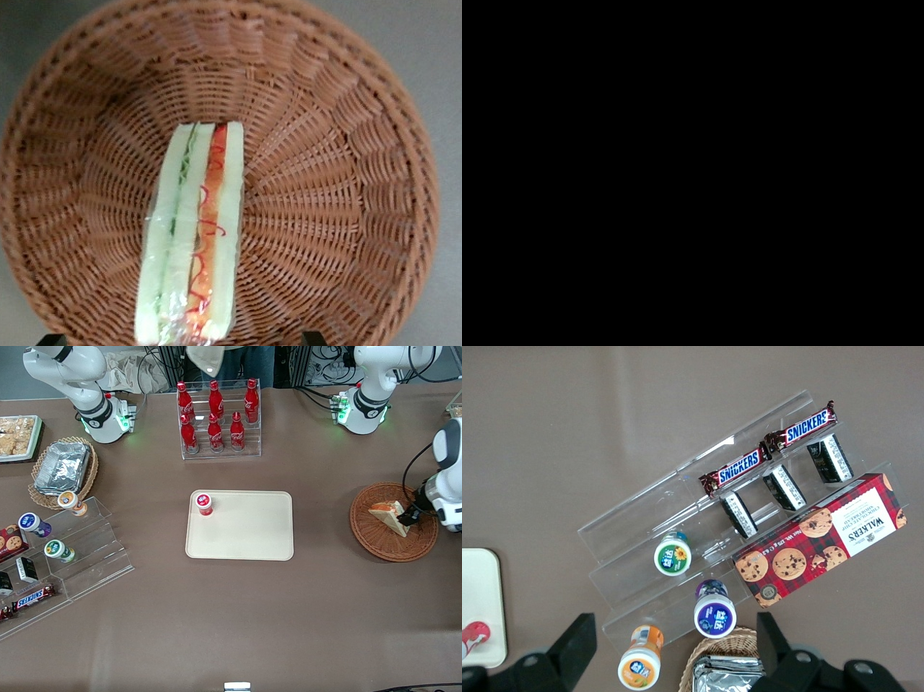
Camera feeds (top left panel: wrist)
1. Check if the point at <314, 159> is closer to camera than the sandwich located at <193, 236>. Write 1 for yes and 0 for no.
0
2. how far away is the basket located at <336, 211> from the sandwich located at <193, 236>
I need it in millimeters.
That's roughly 118 millimeters.
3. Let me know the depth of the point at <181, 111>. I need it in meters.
I'd say 0.286 meters.
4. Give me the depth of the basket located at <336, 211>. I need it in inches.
Maybe 11.3 inches.
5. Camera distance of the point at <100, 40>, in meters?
0.252 meters.
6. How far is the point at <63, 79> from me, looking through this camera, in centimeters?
Estimated at 26.2 centimeters.
